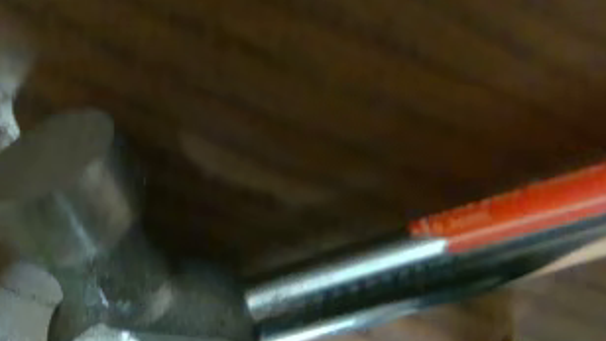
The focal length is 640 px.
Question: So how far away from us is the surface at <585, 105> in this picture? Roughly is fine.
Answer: 3 in.

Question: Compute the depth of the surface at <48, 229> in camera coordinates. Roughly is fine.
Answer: 2 in.

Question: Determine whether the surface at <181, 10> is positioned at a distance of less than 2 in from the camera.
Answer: No.

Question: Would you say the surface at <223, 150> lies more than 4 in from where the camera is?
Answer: No.

